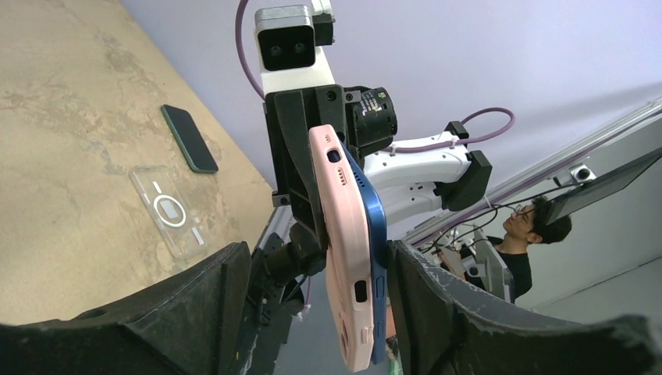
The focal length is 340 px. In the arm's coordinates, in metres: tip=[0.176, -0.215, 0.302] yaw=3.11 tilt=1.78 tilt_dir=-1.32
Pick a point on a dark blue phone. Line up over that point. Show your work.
Dark blue phone: at (378, 233)
Spot straight below the gripper: (318, 247)
Gap right in the image ≈ 0.008 m
Gap up in the image ≈ -0.003 m
Image right, in the arm's axes = (cos(yaw), sin(yaw)) = (cos(3.11), sin(3.11)) = (-1.000, 0.032)
Image up, in the arm's axes = (-sin(yaw), cos(yaw)) = (-0.032, -1.000)
Move = gap right × image right + gap up × image up = 0.008 × (-1.000, 0.032) + (-0.003) × (-0.032, -1.000) = (-0.008, 0.003) m
Target = tip + move = (0.176, -0.215) + (-0.008, 0.003) = (0.168, -0.212) m
Distance to move = √((-0.008)² + 0.003²) = 0.009 m
Lined up already (within 0.02 m)? 0.009 < 0.02, so yes
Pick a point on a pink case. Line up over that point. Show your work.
Pink case: at (348, 254)
Spot straight below the gripper: (318, 247)
Gap right in the image ≈ 0.007 m
Gap up in the image ≈ -0.006 m
Image right, in the arm's axes = (cos(yaw), sin(yaw)) = (cos(3.11), sin(3.11)) = (-1.000, 0.032)
Image up, in the arm's axes = (-sin(yaw), cos(yaw)) = (-0.032, -1.000)
Move = gap right × image right + gap up × image up = 0.007 × (-1.000, 0.032) + (-0.006) × (-0.032, -1.000) = (-0.007, 0.006) m
Target = tip + move = (0.176, -0.215) + (-0.007, 0.006) = (0.169, -0.209) m
Distance to move = √((-0.007)² + 0.006²) = 0.009 m
Lined up already (within 0.02 m)? 0.009 < 0.02, so yes
